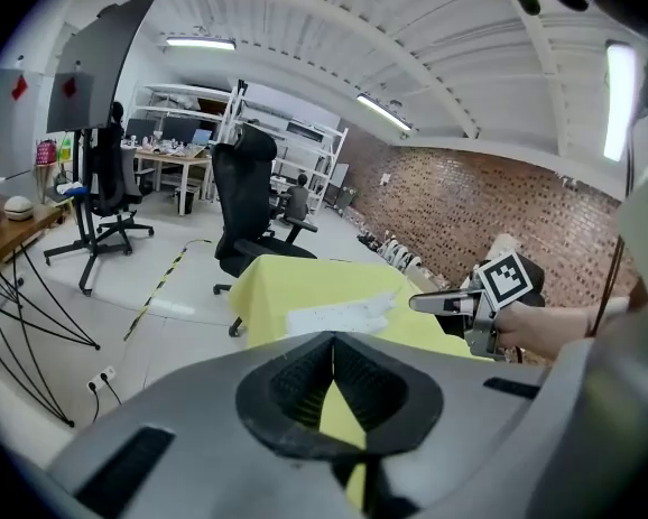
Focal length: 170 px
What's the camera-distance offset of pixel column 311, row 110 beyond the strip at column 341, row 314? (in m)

Something like 3.99 meters.

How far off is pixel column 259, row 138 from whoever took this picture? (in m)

About 0.73 meters from the camera.

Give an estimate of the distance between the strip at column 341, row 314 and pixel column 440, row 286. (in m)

That's roughly 2.30 meters.

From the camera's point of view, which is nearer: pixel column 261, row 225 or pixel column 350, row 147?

Pixel column 261, row 225 is closer to the camera.

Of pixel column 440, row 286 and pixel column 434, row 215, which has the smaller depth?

Pixel column 440, row 286 is closest.

